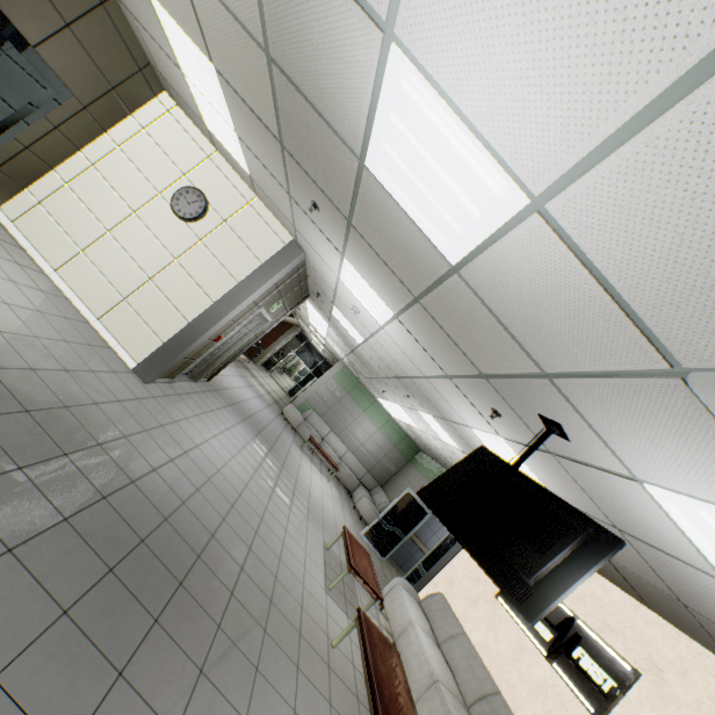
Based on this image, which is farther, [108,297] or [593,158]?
[108,297]

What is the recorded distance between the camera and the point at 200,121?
5574 mm

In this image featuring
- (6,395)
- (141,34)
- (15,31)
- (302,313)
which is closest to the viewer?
(6,395)

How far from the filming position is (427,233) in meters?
2.58

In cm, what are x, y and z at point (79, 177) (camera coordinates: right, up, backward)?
(-444, 288, -584)

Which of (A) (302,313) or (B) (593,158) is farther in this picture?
(A) (302,313)

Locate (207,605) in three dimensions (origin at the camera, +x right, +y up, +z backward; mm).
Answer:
(-1343, -2207, -3340)

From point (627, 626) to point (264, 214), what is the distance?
7.84 metres

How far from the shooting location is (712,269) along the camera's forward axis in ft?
4.13

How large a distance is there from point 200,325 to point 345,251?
288cm

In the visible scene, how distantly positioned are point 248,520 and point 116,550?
2.56 meters

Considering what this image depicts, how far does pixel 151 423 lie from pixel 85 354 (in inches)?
48.1

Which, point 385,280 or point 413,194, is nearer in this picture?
point 413,194

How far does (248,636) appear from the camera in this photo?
3509 millimetres

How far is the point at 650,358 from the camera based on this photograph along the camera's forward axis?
176 cm

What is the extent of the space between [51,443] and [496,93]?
4005 mm

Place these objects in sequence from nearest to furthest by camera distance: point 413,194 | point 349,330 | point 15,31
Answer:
point 413,194 → point 15,31 → point 349,330

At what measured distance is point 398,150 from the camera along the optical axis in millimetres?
2162

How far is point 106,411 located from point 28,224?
12.5ft

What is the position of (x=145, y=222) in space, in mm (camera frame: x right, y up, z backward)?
(-3410, 2179, -5914)

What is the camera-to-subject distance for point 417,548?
1171 cm

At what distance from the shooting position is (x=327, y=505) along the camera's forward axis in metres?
10.2

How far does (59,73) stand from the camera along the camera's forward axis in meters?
4.80
